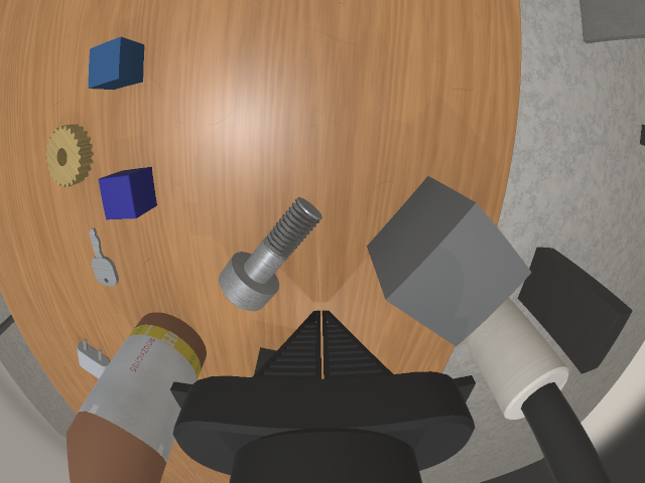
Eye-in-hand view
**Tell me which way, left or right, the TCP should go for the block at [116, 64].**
left

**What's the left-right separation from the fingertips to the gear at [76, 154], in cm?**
left by 14.7 cm

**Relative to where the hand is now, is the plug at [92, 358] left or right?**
left

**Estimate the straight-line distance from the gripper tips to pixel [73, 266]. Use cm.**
20.0 cm

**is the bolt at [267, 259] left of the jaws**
yes

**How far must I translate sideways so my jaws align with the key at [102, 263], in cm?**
left by 15.6 cm

